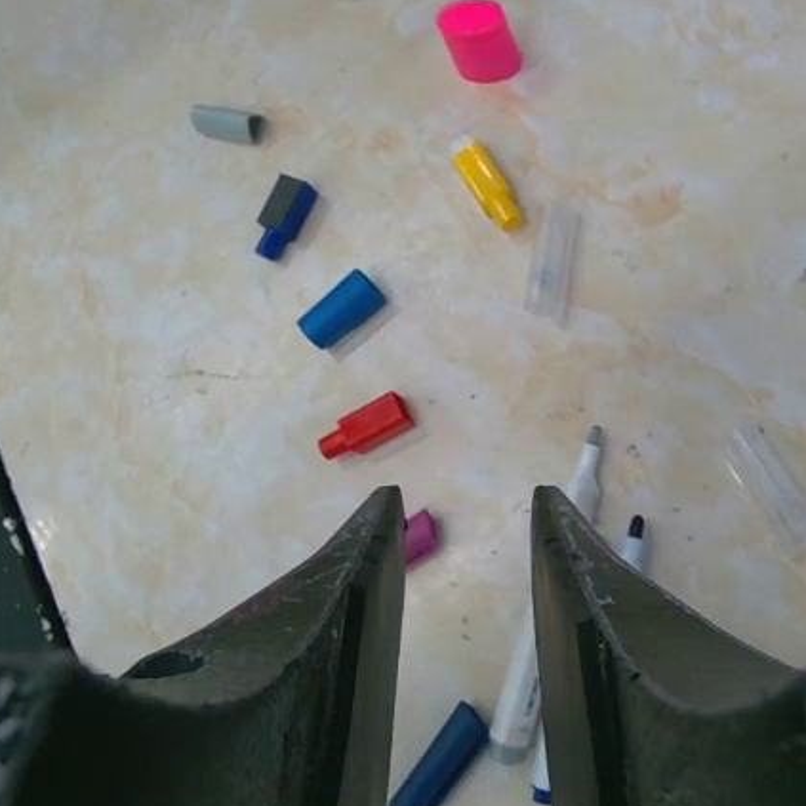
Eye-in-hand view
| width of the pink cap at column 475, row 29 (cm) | 2.4 |
